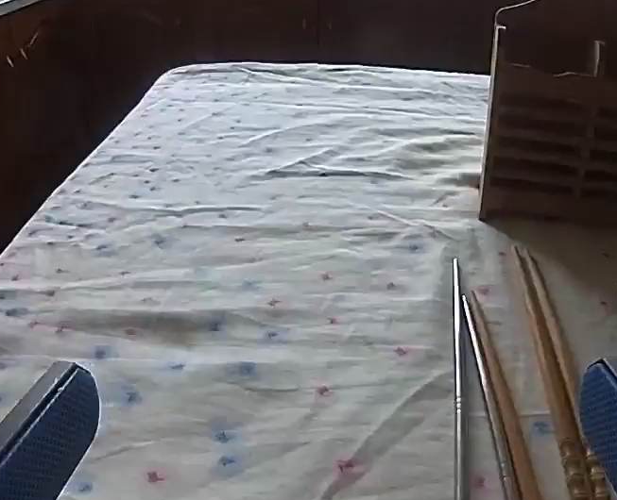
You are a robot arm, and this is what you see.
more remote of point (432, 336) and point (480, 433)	point (432, 336)
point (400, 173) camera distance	18.6 inches
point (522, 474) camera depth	8.9 inches
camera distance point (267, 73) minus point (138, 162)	8.8 inches
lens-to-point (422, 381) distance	10.9 inches
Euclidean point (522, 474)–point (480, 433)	1.1 inches
